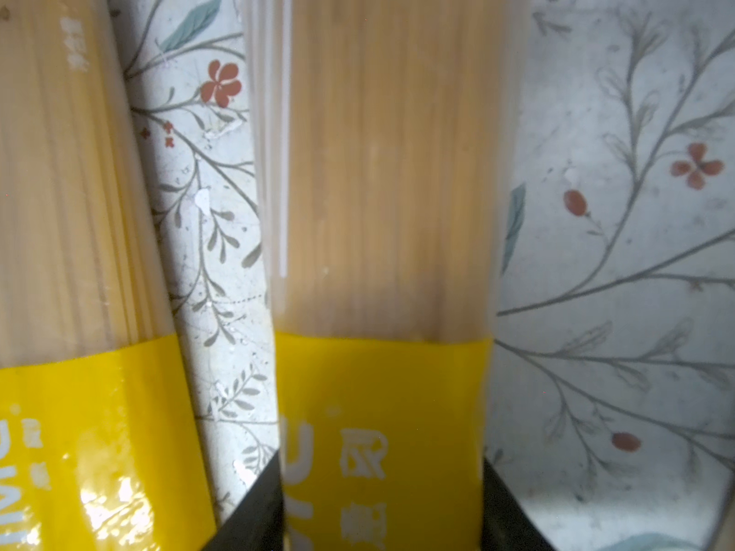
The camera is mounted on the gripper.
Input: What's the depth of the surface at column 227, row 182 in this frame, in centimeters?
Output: 11.3 cm
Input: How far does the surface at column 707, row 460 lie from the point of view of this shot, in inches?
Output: 3.6 in
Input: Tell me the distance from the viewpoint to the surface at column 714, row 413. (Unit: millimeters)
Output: 89 mm
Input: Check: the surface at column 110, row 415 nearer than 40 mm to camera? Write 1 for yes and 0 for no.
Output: 0
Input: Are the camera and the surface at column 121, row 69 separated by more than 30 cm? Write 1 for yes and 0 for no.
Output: 0
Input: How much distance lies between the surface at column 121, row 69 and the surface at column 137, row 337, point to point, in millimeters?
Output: 88 mm
